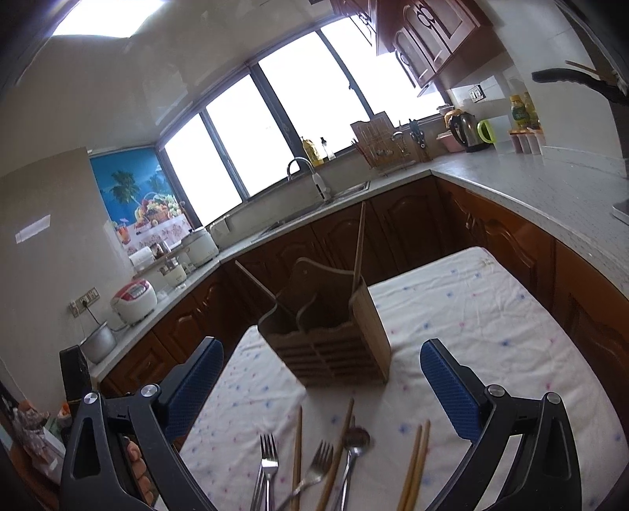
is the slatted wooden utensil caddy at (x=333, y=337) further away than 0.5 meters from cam no
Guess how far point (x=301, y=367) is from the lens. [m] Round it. 0.33 meters
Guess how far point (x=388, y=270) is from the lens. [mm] 1356 millimeters
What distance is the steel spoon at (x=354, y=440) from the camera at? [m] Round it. 0.22 meters
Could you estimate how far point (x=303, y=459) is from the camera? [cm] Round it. 24 centimeters
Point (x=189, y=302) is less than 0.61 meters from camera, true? no
